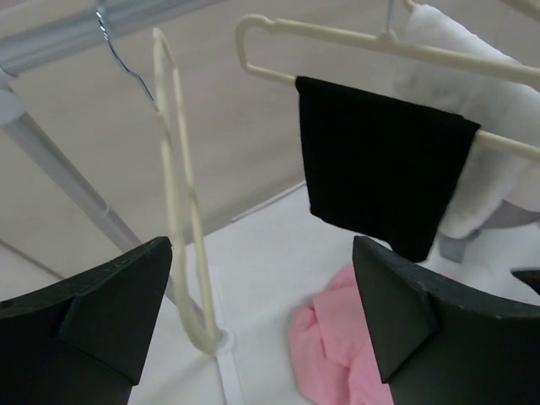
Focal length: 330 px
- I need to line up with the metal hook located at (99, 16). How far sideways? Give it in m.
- Looks like 0.098 m to the left.
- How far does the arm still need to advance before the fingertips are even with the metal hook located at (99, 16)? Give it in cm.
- Estimated 13.4 cm.
